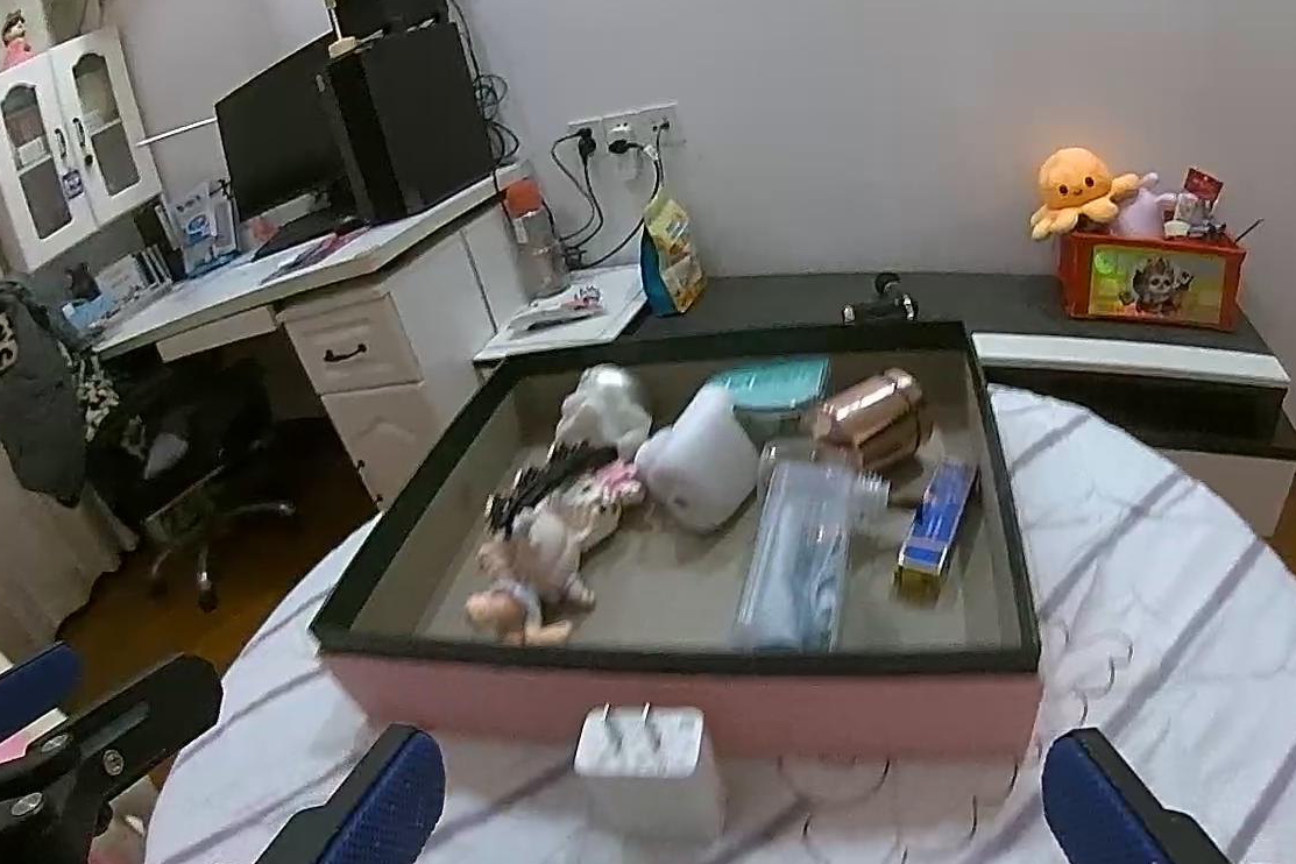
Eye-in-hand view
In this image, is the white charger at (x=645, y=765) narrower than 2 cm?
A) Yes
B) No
B
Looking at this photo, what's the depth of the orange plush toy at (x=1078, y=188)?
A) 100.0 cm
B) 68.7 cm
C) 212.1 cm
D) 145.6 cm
A
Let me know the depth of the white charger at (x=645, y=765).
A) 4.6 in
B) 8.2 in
B
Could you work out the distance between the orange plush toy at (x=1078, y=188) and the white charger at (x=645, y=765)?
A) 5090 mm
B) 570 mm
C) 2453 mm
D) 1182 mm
D
